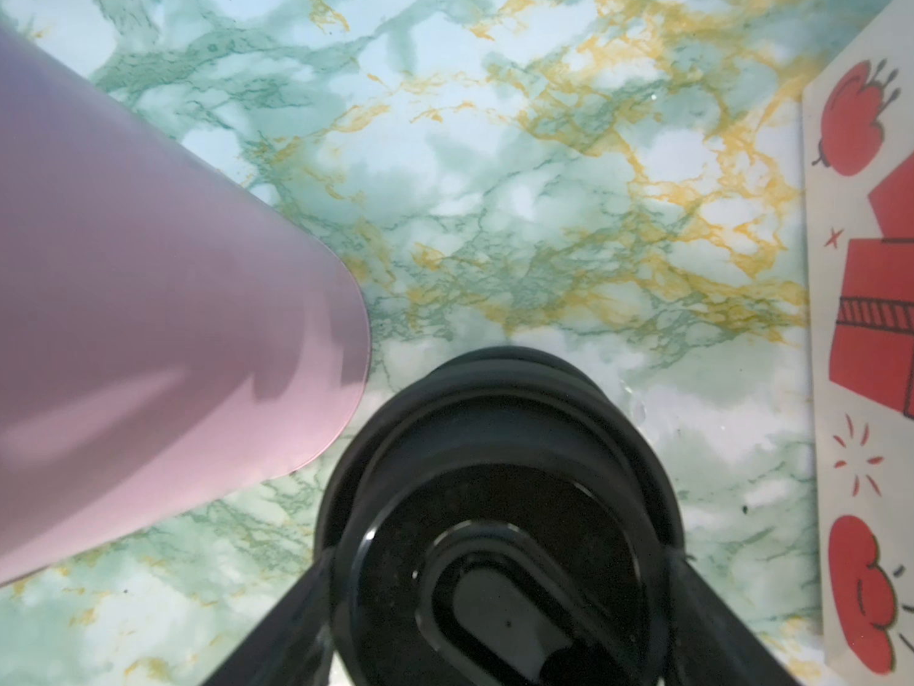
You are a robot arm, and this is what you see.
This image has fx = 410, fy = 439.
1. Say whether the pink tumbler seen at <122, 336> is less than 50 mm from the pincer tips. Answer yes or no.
No
